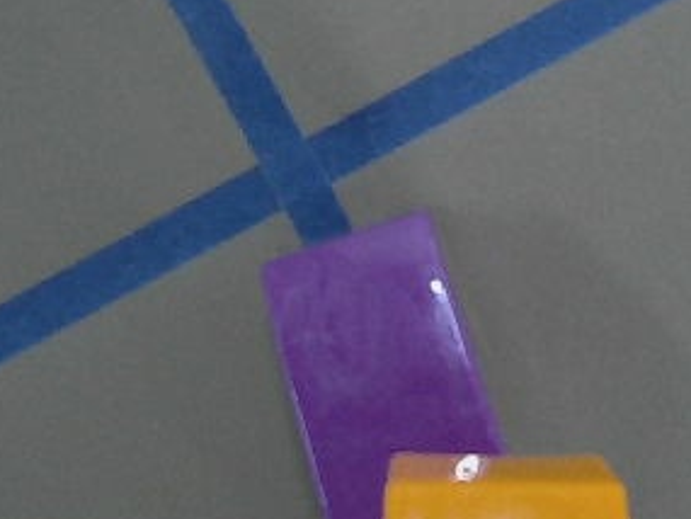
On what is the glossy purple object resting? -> On a grey surface
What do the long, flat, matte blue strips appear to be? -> Blue adhesive tape
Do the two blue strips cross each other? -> Yes, the two blue strips cross each other.
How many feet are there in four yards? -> There are 12 feet in four yards.
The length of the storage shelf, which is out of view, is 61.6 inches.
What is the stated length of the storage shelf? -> 61.6 inches
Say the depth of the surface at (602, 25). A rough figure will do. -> Maybe 206 mm.
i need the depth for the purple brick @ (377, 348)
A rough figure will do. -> I'd estimate 188 mm.
